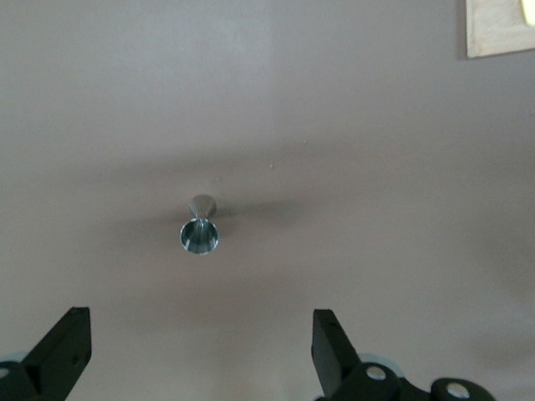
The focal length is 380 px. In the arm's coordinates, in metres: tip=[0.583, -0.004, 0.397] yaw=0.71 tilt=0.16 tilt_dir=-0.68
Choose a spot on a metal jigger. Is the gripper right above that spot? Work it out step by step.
Metal jigger: at (199, 236)
Where the gripper would land: (212, 148)
Gap right in the image ≈ -0.019 m
Gap up in the image ≈ -0.096 m
Image right, in the arm's axes = (cos(yaw), sin(yaw)) = (cos(0.71), sin(0.71)) = (0.758, 0.652)
Image up, in the arm's axes = (-sin(yaw), cos(yaw)) = (-0.652, 0.758)
Move = gap right × image right + gap up × image up = -0.019 × (0.758, 0.652) + (-0.096) × (-0.652, 0.758) = (0.048, -0.085) m
Target = tip + move = (0.583, -0.004) + (0.048, -0.085) = (0.631, -0.089) m
Length of the move = √(0.048² + (-0.085)²) = 0.098 m
Lined up (within 0.02 m)? 0.098 ≥ 0.02, so no
